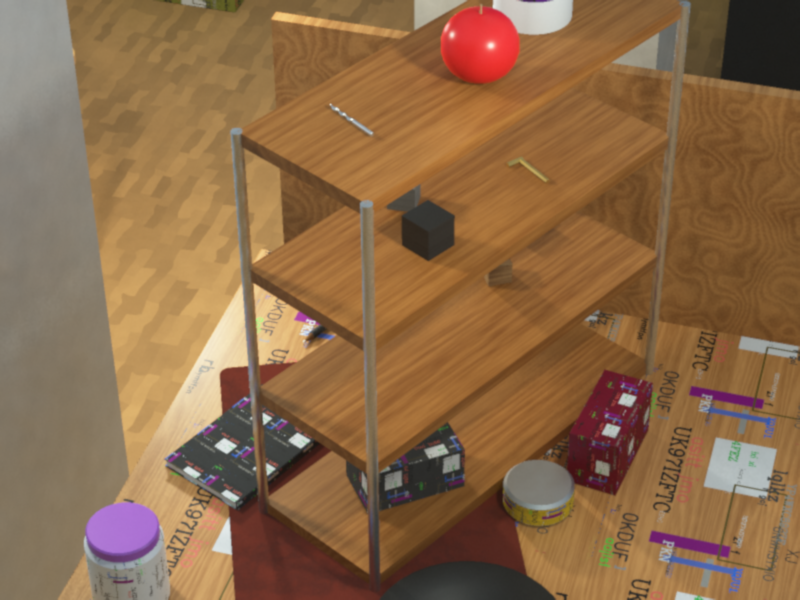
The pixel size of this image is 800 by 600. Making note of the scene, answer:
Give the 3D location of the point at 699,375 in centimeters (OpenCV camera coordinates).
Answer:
(38.9, 9.8, 250.5)

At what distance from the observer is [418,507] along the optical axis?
7.540ft

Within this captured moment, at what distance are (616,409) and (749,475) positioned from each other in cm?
18.7

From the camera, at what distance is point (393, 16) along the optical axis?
4430 millimetres

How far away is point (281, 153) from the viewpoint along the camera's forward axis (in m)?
1.942

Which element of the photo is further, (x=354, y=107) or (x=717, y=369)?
(x=717, y=369)

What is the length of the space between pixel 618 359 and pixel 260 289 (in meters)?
0.505

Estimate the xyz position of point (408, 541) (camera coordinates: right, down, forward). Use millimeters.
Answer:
(10, 282, 2255)

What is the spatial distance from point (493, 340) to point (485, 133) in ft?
1.180

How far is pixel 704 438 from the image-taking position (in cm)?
241.3

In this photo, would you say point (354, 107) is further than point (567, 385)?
No

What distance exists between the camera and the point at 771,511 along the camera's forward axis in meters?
2.314

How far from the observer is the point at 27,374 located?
8.731ft

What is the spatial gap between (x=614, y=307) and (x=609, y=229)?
0.340 m

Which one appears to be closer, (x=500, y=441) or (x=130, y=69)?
(x=500, y=441)

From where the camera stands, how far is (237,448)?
2.386 m

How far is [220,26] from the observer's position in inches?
173.27
